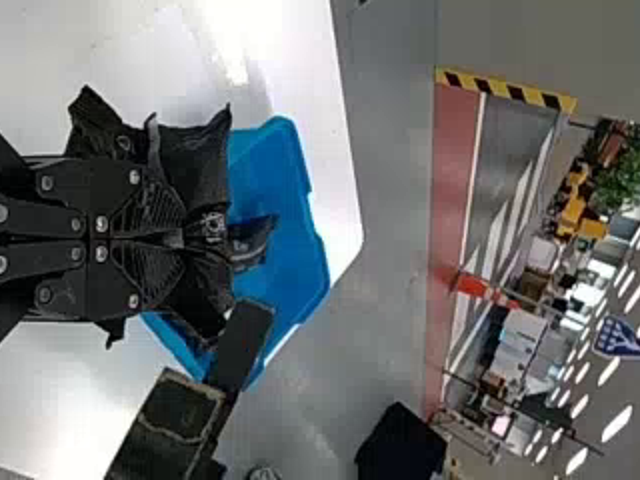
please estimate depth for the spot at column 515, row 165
Seen from the camera, the spot at column 515, row 165 lies at a depth of 200.9 inches.
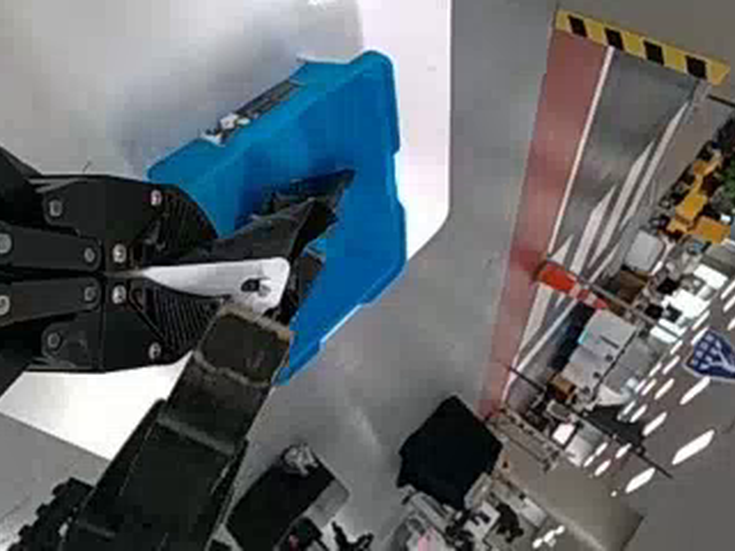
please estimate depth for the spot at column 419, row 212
Seen from the camera, the spot at column 419, row 212 lies at a depth of 30.0 inches.
